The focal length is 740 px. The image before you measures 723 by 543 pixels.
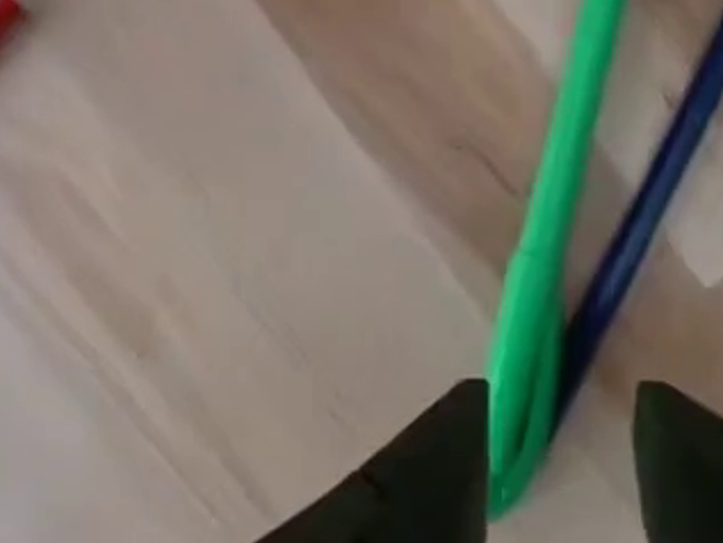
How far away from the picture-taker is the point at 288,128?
0.173 m

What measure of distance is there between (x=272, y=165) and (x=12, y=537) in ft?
0.345

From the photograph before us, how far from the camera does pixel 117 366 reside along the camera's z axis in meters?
0.181

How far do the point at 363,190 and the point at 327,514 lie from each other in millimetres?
111

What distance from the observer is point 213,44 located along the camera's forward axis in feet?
0.576

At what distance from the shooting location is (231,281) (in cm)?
17.6

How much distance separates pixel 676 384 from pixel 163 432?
11.8 cm

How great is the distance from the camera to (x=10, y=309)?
0.608 feet

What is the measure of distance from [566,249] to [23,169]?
12.4cm

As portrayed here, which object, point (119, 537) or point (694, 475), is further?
point (119, 537)

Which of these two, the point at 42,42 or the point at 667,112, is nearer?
the point at 667,112

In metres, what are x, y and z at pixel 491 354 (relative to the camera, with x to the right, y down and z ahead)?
(0.029, 0.019, 0.163)

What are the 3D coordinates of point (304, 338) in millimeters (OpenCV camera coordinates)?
(-12, 15, 173)

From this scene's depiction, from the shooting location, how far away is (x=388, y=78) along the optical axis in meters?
0.169

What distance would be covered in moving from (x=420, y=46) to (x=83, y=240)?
0.289 feet

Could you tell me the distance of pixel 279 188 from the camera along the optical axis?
174 mm

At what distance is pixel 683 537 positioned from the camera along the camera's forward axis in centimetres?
8.0

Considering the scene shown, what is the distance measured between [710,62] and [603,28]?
26 millimetres

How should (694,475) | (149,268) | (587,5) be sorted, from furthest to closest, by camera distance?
(149,268), (587,5), (694,475)

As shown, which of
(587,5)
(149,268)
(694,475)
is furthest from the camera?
(149,268)

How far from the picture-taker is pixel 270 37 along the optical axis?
0.173 m

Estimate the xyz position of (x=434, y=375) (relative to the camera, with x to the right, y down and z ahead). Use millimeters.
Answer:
(17, 24, 168)

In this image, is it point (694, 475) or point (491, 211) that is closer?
point (694, 475)
